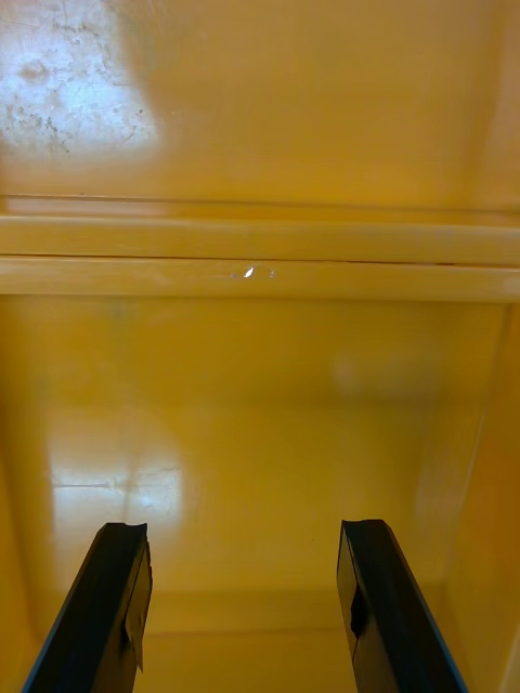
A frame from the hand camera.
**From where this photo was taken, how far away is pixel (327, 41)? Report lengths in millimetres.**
198

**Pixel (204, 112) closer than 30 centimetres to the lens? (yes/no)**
Yes

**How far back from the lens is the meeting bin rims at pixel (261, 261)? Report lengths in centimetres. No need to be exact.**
17

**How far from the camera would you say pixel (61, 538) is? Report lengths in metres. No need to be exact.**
0.28

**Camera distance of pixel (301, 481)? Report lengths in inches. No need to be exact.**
11

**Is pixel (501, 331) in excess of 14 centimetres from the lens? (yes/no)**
Yes

